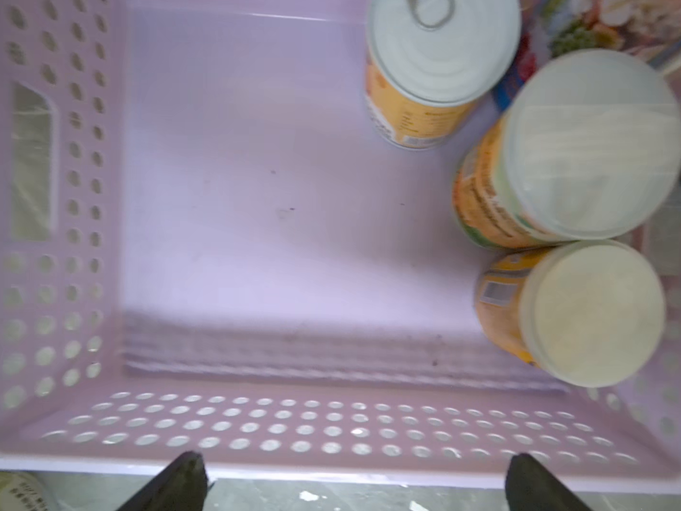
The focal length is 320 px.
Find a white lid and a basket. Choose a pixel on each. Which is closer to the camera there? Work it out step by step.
White lid: at (444, 65), depth ≈ 16.0 cm
Basket: at (224, 303), depth ≈ 22.1 cm
Depths: 16.0 < 22.1
Answer: white lid
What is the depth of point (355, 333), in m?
0.225
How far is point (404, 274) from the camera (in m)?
0.224
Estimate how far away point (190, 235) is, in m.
0.219
